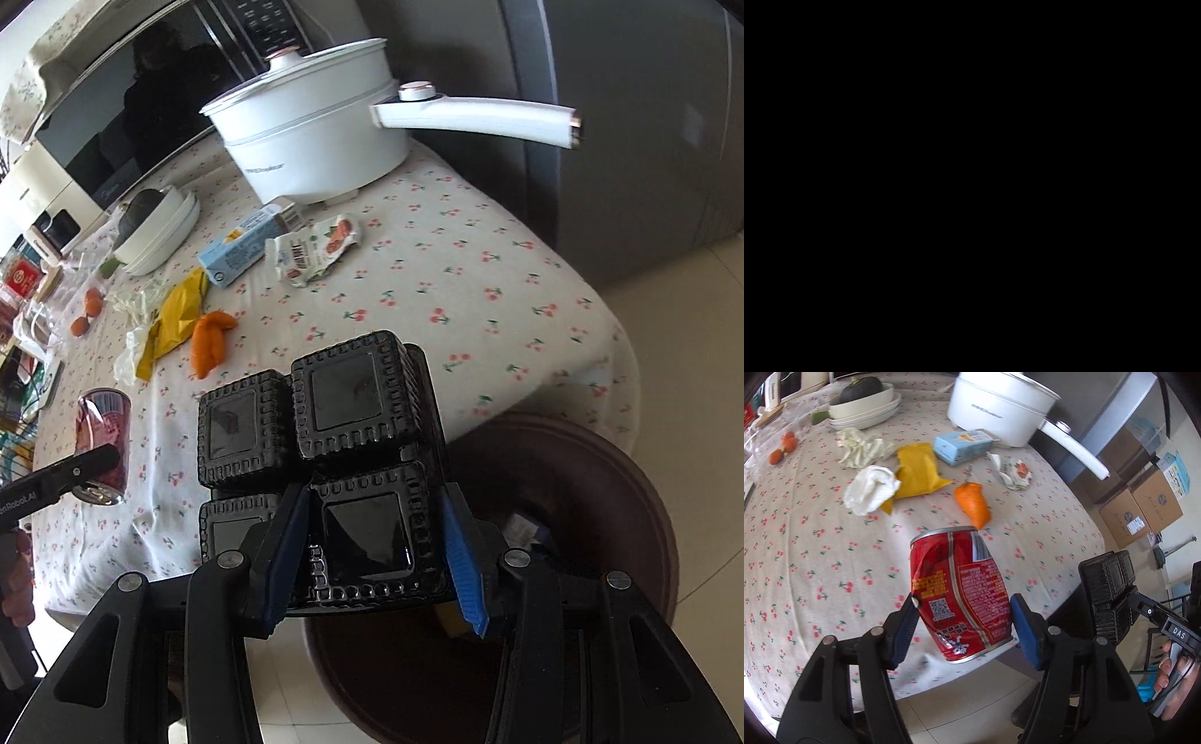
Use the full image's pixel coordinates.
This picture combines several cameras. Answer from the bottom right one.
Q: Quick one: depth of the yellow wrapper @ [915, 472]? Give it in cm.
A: About 20.6 cm
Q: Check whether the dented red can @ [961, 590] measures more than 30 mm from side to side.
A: Yes
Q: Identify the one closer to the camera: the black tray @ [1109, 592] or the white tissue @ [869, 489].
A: The black tray
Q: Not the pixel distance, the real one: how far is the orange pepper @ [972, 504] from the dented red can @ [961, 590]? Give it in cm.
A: About 12.7 cm
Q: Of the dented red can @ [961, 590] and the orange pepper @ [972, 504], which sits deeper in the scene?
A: The orange pepper
